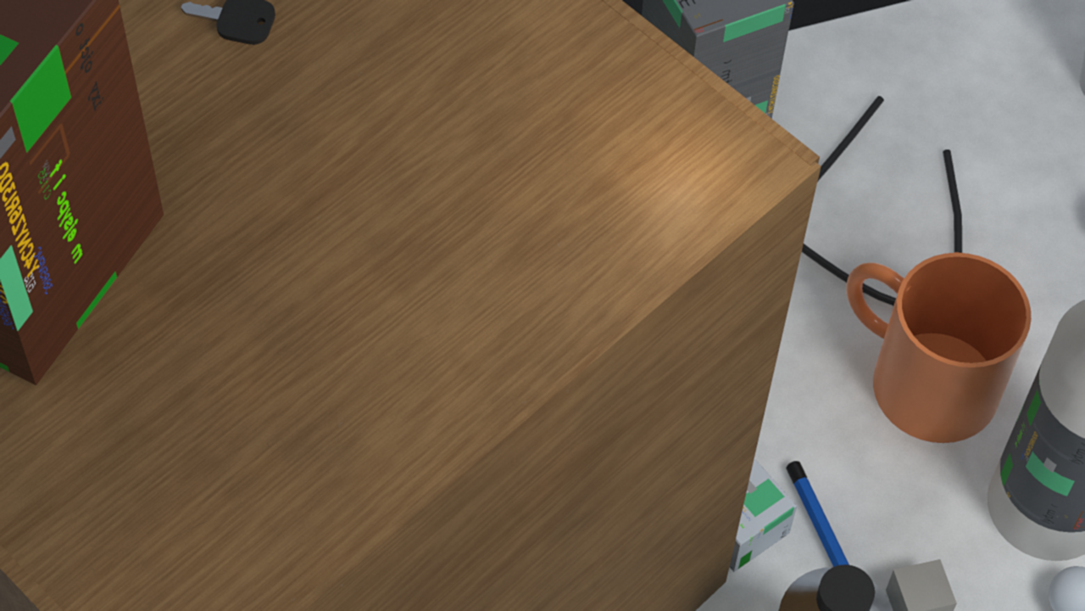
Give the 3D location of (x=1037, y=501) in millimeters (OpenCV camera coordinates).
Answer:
(291, 115, 1316)

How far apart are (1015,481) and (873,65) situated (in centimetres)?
36.2

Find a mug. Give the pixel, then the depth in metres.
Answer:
(953, 327), 1.434 metres

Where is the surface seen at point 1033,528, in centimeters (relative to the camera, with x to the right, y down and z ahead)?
(29.4, 13.3, 134.1)

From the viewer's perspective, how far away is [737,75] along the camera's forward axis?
145.7 centimetres

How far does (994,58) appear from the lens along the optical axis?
1.568m

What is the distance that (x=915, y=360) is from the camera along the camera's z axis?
4.412ft

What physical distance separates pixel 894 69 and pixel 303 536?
0.800 metres

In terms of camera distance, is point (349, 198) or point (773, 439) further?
point (773, 439)

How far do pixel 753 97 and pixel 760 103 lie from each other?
0.012 metres

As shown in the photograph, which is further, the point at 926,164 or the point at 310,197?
the point at 926,164

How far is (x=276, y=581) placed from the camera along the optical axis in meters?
0.873

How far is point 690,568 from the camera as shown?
1.268 meters

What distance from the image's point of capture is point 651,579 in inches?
48.05

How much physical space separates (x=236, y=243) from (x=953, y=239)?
0.669 meters

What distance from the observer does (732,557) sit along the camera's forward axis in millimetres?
1345

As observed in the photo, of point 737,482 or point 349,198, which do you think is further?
point 737,482

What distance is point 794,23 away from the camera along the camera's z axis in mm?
2790
